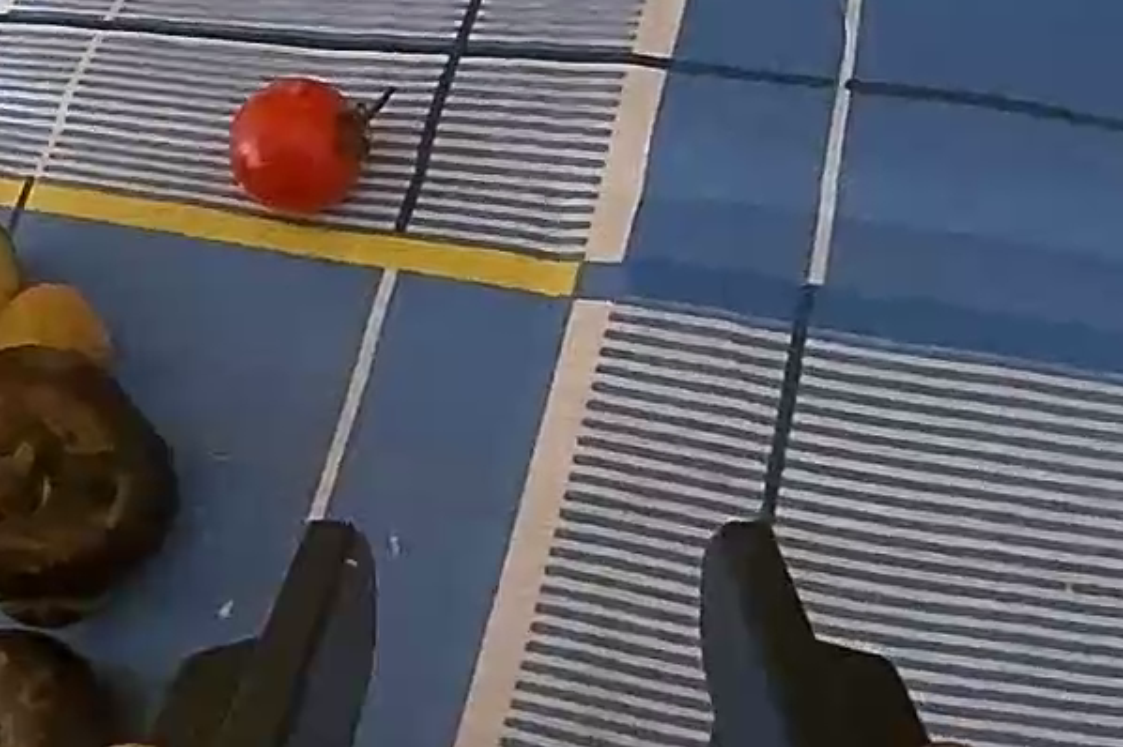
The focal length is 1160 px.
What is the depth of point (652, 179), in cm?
21.3
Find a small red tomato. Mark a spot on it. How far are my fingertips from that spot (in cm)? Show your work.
Where the fingertips would meet: pixel (544, 563), depth ≈ 12.9 cm
Small red tomato: pixel (293, 149), depth ≈ 21.4 cm
Forward = object depth - fingertip depth = 21.4 - 12.9 = 8.5 cm
Right of the fingertips ≈ -4.6 cm
Down from the fingertips ≈ -5.5 cm
Total distance = √(forward² + right² + down²) = √(8.5² + (-4.6)² + (-5.5)²) = 11.1 cm
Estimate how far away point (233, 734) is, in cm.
8.1
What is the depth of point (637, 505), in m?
0.186
